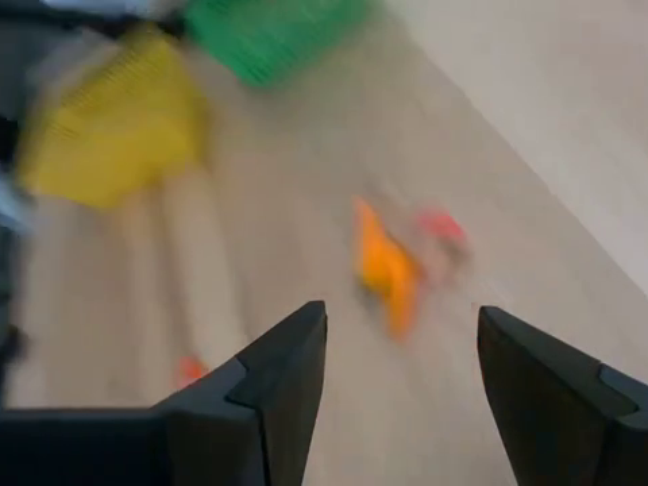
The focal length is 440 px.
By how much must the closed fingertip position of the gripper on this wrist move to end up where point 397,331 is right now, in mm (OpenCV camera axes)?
(18, 28, 122)

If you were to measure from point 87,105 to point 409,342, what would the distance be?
41.2cm

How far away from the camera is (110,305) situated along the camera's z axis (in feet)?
1.199

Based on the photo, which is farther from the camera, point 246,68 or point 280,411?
point 246,68

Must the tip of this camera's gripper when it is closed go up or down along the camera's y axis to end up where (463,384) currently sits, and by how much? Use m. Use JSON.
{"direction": "down", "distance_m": 0.048}

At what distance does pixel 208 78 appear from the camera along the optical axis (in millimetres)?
451

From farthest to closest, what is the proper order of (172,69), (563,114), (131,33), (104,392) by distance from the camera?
(131,33), (172,69), (104,392), (563,114)

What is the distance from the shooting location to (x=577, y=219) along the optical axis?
0.683 ft

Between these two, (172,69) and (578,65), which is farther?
(172,69)

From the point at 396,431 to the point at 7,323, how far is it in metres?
0.391

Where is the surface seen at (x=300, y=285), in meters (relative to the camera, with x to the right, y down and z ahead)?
(-0.014, 0.027, 0.278)

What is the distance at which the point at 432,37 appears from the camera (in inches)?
12.52

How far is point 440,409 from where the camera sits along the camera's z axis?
7.95 inches

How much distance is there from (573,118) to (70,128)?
462 mm

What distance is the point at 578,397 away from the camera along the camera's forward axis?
0.061 meters

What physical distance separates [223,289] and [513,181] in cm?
20.1

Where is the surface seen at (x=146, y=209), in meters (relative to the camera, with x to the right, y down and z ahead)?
(-0.155, -0.029, 0.401)

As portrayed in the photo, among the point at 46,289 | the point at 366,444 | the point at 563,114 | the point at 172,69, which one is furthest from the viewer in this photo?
the point at 46,289

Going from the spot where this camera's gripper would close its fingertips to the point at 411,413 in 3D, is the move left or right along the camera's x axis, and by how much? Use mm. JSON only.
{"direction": "right", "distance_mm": 21}

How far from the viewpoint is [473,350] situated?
20.6cm

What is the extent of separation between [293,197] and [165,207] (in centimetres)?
13.5

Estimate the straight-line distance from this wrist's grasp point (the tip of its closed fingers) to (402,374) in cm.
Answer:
12.3

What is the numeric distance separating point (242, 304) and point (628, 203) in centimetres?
23.1

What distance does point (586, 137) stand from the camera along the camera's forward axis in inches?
8.82

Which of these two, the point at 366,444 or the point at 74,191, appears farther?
the point at 74,191

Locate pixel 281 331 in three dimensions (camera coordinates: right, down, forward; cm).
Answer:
(-0.8, 1.7, 8.7)

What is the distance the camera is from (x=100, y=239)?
1.366 feet
